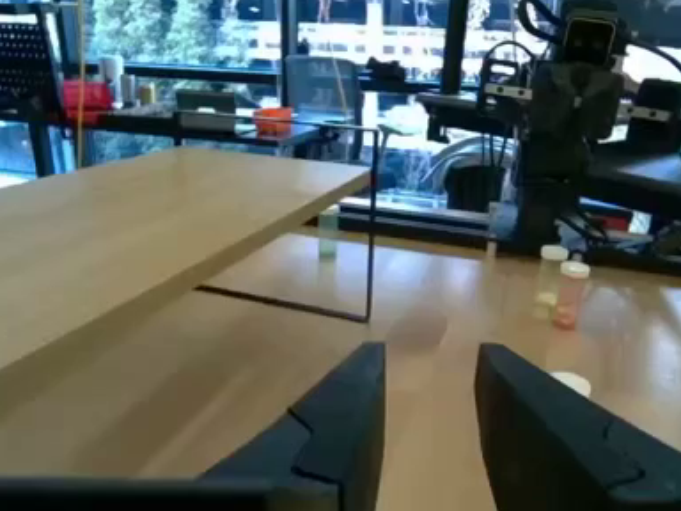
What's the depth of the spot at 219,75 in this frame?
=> 2952 millimetres
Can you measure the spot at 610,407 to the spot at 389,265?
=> 316 millimetres
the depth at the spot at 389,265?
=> 669 millimetres
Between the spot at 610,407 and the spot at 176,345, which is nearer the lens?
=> the spot at 610,407
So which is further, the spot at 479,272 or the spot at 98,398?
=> the spot at 479,272
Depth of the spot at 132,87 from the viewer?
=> 2173 millimetres
